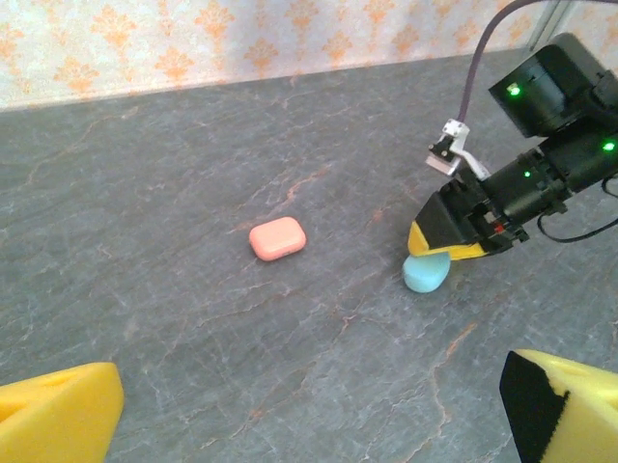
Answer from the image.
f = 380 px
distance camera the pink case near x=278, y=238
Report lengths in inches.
16.4 inches

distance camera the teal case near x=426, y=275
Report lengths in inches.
15.5 inches

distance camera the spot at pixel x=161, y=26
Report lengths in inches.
21.8 inches

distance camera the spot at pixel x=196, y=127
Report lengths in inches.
22.0 inches

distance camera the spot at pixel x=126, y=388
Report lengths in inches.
12.9 inches

